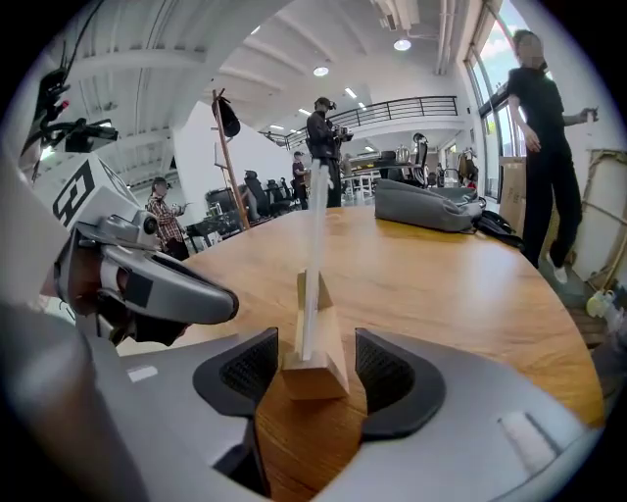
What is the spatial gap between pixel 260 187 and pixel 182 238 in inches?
58.51

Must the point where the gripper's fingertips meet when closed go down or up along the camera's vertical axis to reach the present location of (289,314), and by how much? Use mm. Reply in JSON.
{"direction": "down", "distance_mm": 23}

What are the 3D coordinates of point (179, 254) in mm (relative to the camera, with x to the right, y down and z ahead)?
(-1911, 12, 1690)

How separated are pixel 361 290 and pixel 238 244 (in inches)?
19.44

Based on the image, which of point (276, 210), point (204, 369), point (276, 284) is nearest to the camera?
point (204, 369)

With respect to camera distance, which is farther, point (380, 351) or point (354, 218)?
point (354, 218)

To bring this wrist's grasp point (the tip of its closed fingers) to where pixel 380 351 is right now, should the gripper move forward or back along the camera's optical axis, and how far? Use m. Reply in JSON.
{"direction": "back", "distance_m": 0.035}

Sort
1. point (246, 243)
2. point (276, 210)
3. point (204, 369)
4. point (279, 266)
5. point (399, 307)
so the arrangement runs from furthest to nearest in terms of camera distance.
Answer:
point (276, 210) → point (246, 243) → point (279, 266) → point (399, 307) → point (204, 369)

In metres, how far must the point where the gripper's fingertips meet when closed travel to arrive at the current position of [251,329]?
0.097

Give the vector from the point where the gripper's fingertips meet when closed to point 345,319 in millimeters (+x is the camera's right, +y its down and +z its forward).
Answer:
(42, 20, 49)

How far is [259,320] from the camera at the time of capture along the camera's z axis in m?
0.174

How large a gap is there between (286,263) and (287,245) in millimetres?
106

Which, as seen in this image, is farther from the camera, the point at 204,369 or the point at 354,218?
the point at 354,218

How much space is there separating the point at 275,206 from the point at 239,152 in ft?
6.309

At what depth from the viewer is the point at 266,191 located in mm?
2418

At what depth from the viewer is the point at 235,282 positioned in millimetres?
271

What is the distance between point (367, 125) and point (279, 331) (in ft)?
21.940

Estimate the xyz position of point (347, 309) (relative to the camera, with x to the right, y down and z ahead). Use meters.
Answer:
(0.040, 0.066, 0.167)

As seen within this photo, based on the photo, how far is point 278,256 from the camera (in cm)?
34.9

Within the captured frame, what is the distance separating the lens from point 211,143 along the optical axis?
226.2 cm

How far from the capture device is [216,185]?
8.278 ft

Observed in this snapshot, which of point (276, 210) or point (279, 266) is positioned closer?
point (279, 266)

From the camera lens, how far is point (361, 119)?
429.4 cm

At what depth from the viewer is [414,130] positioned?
3656mm

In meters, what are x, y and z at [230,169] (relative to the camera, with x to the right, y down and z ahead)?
(-0.519, -0.530, 0.783)

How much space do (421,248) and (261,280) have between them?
318 millimetres

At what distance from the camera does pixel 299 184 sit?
331.2 cm
